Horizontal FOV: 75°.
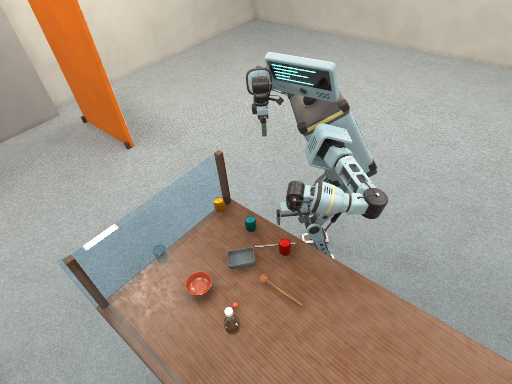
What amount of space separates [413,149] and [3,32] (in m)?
4.343

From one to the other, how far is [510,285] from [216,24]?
18.418 feet

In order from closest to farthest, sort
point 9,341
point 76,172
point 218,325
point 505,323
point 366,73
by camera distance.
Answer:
point 218,325, point 505,323, point 9,341, point 76,172, point 366,73

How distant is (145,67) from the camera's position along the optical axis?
16.907 ft

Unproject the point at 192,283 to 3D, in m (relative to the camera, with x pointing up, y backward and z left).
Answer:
(-0.366, -1.343, 0.254)

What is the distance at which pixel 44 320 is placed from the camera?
2247 mm

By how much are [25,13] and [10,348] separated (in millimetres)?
3557

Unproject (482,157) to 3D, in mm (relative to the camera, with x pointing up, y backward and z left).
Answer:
(322, -3129, -2111)

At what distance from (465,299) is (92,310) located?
96.76 inches

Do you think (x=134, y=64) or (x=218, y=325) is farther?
(x=134, y=64)

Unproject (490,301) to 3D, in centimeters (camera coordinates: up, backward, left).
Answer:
(-69.6, -213.3, -149.0)

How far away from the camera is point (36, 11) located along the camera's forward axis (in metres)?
3.198

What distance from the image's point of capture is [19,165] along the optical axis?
353.6 cm

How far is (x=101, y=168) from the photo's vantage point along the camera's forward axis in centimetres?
340.3

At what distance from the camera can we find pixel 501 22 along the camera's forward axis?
13.526ft

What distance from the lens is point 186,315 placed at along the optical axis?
126.0cm

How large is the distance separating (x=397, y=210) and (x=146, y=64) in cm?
428.2

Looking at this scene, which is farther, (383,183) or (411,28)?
(411,28)

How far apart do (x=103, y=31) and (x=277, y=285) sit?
4549mm

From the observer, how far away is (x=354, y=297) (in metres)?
1.266

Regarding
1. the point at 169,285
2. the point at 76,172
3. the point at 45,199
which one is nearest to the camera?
the point at 169,285

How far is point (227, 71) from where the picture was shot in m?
4.851
